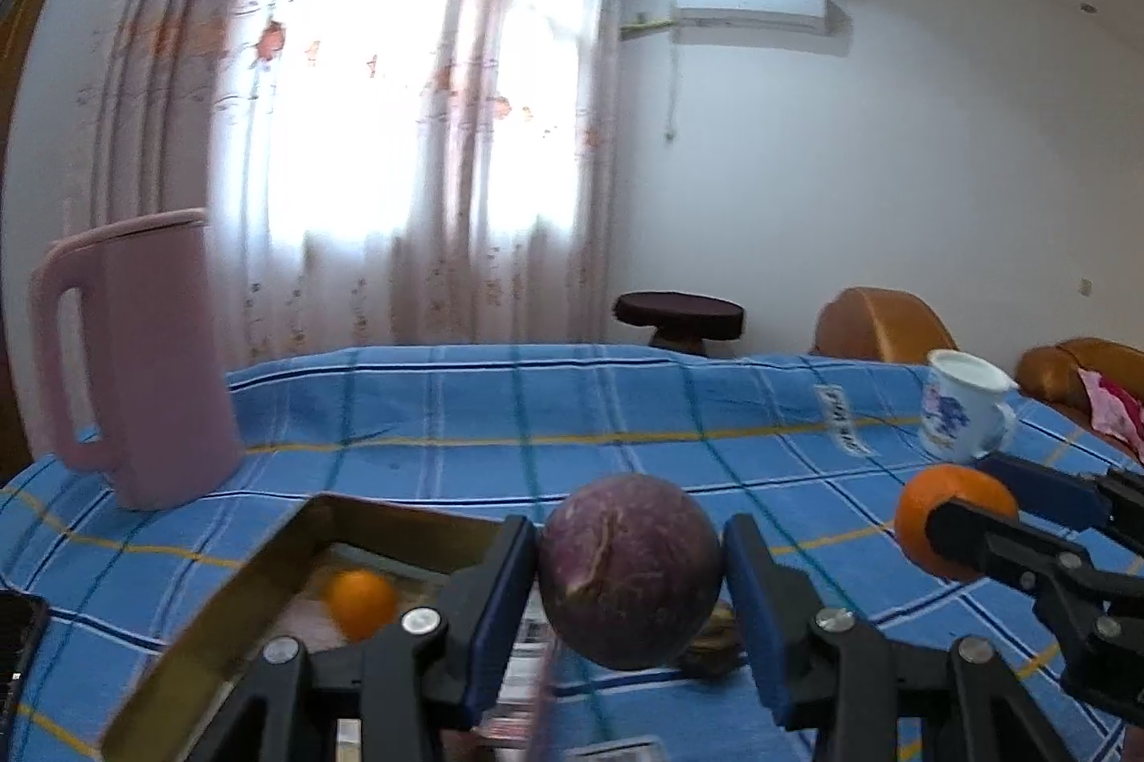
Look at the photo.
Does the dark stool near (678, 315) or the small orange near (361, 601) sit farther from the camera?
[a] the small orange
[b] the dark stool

b

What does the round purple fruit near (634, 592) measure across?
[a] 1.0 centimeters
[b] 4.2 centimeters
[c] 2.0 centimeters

b

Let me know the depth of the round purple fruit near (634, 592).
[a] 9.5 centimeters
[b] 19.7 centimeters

a

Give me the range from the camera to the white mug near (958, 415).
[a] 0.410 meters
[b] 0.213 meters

a

